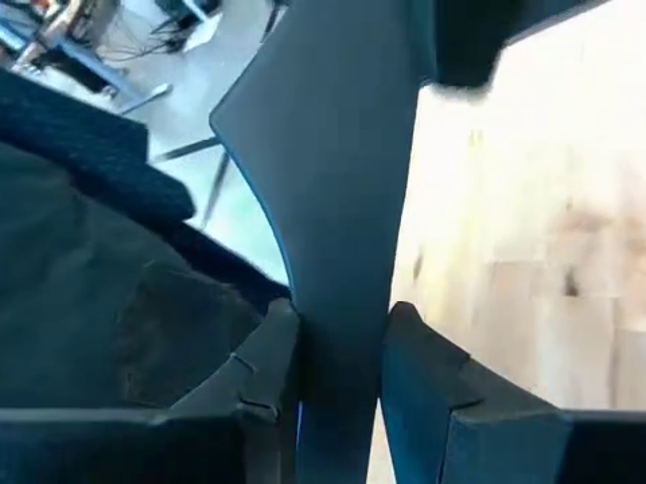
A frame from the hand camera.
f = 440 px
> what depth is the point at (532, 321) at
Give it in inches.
Approximately 12.3 in.
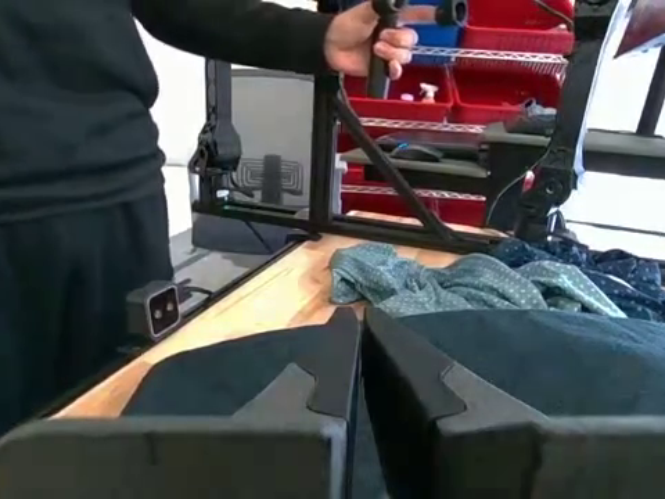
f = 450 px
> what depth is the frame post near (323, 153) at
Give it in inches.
Approximately 30.3 in.
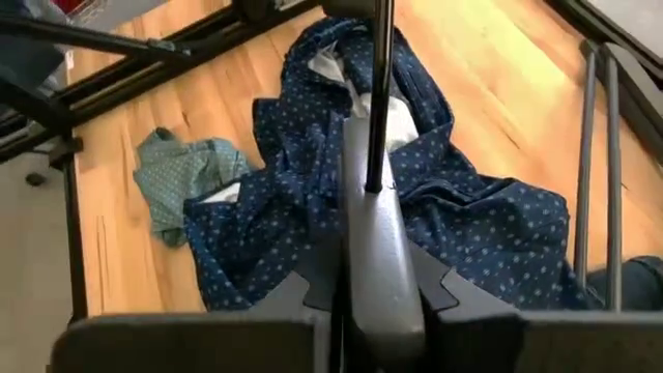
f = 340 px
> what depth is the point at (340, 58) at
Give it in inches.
Approximately 17.2 in.
